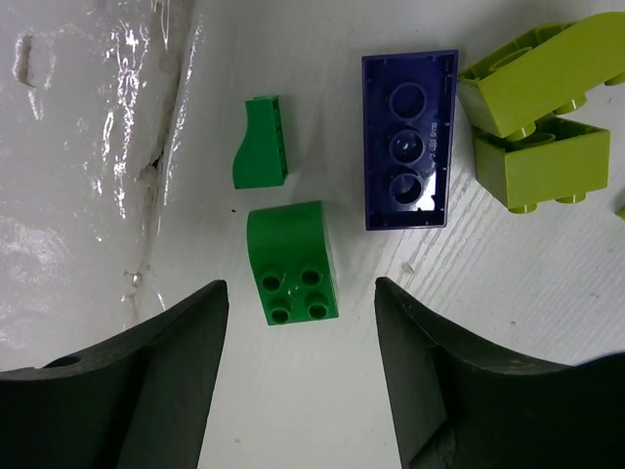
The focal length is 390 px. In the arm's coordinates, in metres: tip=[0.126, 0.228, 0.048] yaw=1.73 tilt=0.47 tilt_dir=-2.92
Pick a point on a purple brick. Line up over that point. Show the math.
Purple brick: pixel (408, 88)
Going straight down, the gripper lands at: (301, 280)
Offset right in the picture: about 0.038 m
Offset up in the picture: about 0.071 m
Picture right, in the arm's axes = (cos(yaw), sin(yaw)) = (cos(1.73), sin(1.73)) = (-0.159, 0.987)
Picture up, in the arm's axes = (-sin(yaw), cos(yaw)) = (-0.987, -0.159)
Move = offset right * picture right + offset up * picture up = 0.038 * (-0.159, 0.987) + 0.071 * (-0.987, -0.159) = (-0.076, 0.026) m
Target = tip + move = (0.126, 0.228) + (-0.076, 0.026) = (0.050, 0.254) m
Length of the move = sqrt((-0.076)^2 + 0.026^2) = 0.080 m
Lined up already (within 0.02 m)? 0.080 >= 0.02, so no
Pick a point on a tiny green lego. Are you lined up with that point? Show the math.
Tiny green lego: pixel (289, 256)
Going straight down, the gripper lands at: (301, 280)
Offset right in the picture: about -0.006 m
Offset up in the picture: about 0.009 m
Picture right, in the arm's axes = (cos(yaw), sin(yaw)) = (cos(1.73), sin(1.73)) = (-0.159, 0.987)
Picture up, in the arm's axes = (-sin(yaw), cos(yaw)) = (-0.987, -0.159)
Move = offset right * picture right + offset up * picture up = -0.006 * (-0.159, 0.987) + 0.009 * (-0.987, -0.159) = (-0.008, -0.007) m
Target = tip + move = (0.126, 0.228) + (-0.008, -0.007) = (0.118, 0.221) m
Length of the move = sqrt((-0.008)^2 + (-0.007)^2) = 0.011 m
Lined up (within 0.02 m)? 0.011 < 0.02, so yes
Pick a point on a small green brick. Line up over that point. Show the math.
Small green brick: pixel (539, 75)
Going straight down, the gripper lands at: (301, 280)
Offset right in the picture: about 0.071 m
Offset up in the picture: about 0.075 m
Picture right, in the arm's axes = (cos(yaw), sin(yaw)) = (cos(1.73), sin(1.73)) = (-0.159, 0.987)
Picture up, in the arm's axes = (-sin(yaw), cos(yaw)) = (-0.987, -0.159)
Move = offset right * picture right + offset up * picture up = 0.071 * (-0.159, 0.987) + 0.075 * (-0.987, -0.159) = (-0.085, 0.058) m
Target = tip + move = (0.126, 0.228) + (-0.085, 0.058) = (0.041, 0.286) m
Length of the move = sqrt((-0.085)^2 + 0.058^2) = 0.103 m
Lined up already (within 0.02 m)? 0.103 >= 0.02, so no
